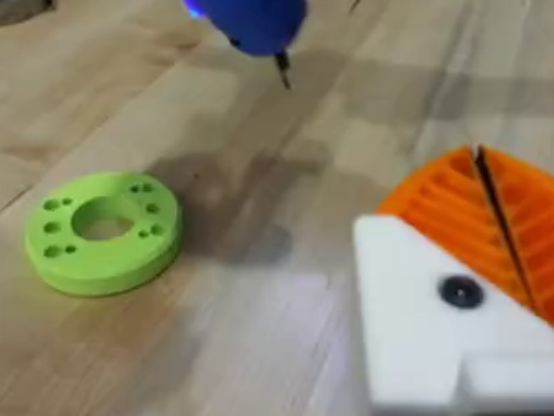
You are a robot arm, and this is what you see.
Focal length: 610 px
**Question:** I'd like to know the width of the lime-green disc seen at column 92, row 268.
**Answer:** approx. 0.09 metres

